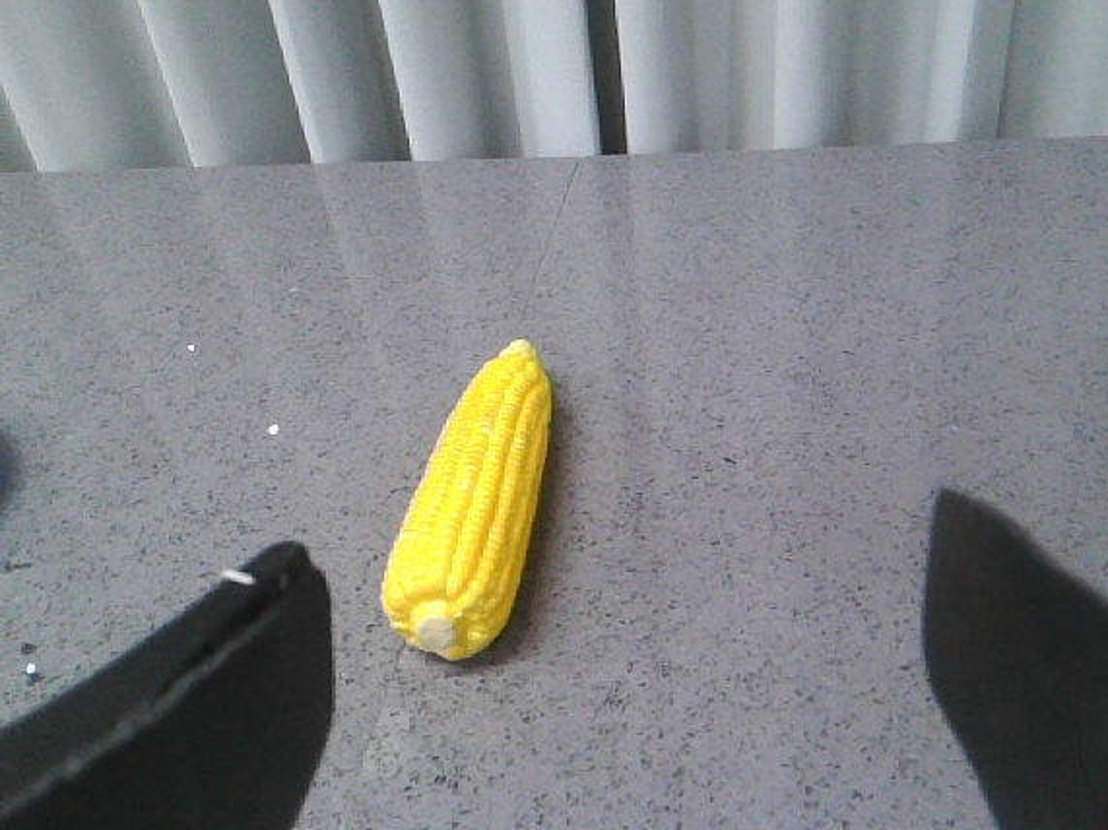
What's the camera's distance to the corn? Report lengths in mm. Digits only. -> 364
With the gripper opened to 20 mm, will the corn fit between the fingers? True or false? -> False
